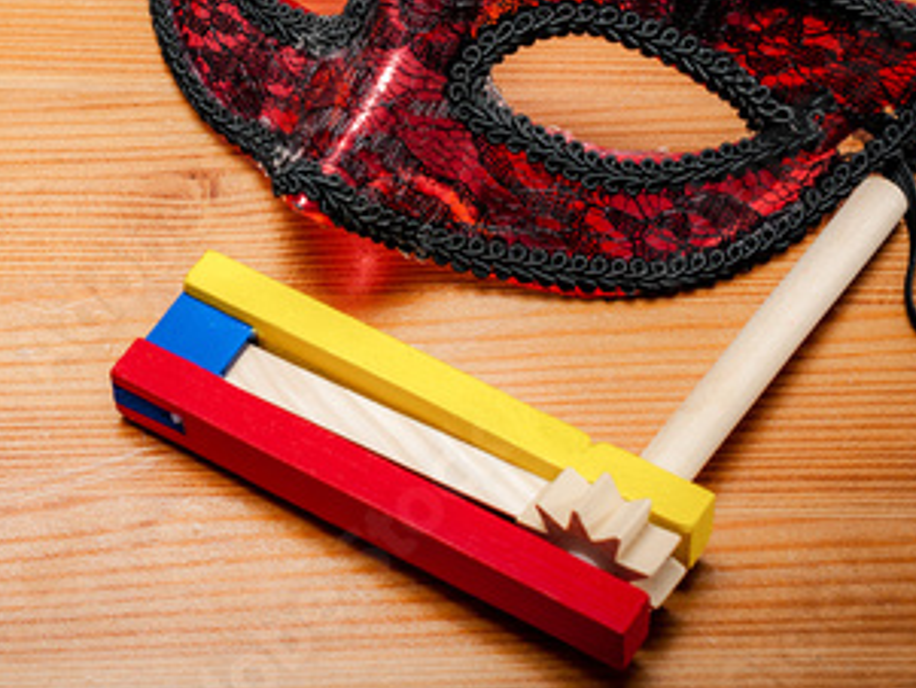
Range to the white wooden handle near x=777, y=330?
18.8 in.

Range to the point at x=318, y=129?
19.8 in.

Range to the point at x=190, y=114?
21.7 in.

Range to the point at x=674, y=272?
20.0 in.

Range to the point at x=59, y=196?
21.1 in.

